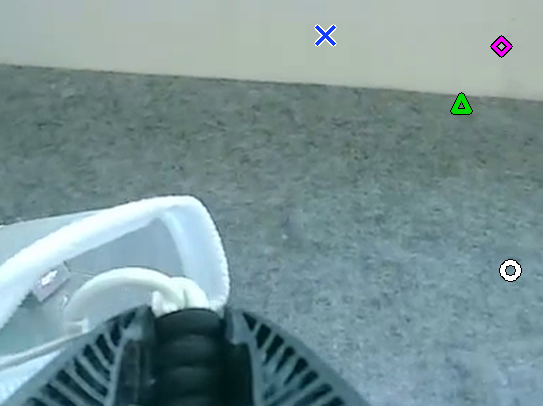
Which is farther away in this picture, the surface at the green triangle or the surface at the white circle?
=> surface at the green triangle
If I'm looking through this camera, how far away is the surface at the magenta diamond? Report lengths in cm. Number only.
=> 50.9
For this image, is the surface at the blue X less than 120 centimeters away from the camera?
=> Yes
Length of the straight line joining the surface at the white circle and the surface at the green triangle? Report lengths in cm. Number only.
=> 18.3
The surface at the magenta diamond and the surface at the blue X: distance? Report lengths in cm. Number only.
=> 14.3
